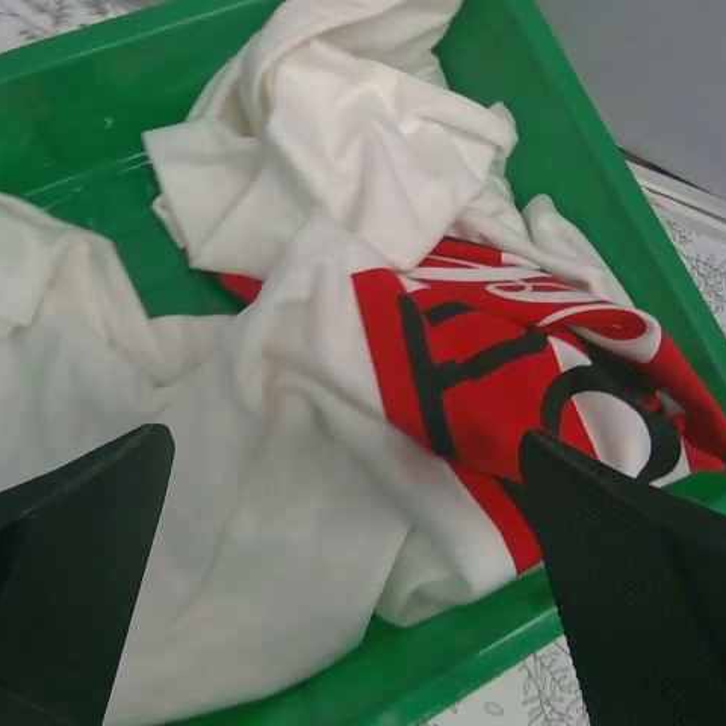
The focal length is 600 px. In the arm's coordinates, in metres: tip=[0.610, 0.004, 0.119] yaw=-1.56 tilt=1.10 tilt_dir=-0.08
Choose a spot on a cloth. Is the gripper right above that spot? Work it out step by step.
Cloth: pixel (347, 416)
Going straight down, the gripper lands at: (319, 453)
Error right in the image ≈ 0.006 m
Error up in the image ≈ 0.010 m
Image right, in the arm's axes = (cos(yaw), sin(yaw)) = (cos(-1.56), sin(-1.56)) = (0.011, -1.000)
Image up, in the arm's axes = (-sin(yaw), cos(yaw)) = (1.000, 0.011)
Move = error right * image right + error up * image up = 0.006 * (0.011, -1.000) + 0.010 * (1.000, 0.011) = (0.010, -0.006) m
Target = tip + move = (0.610, 0.004) + (0.010, -0.006) = (0.620, -0.002) m
Length of the move = sqrt(0.010^2 + (-0.006)^2) = 0.012 m
Lined up (within 0.02 m)? 0.012 < 0.02, so yes
